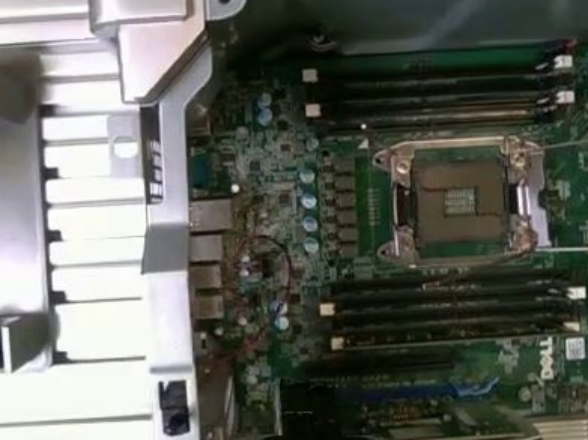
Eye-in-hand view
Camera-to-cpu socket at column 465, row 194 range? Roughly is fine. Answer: 36 centimetres
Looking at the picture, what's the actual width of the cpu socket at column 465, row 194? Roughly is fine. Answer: 8 centimetres
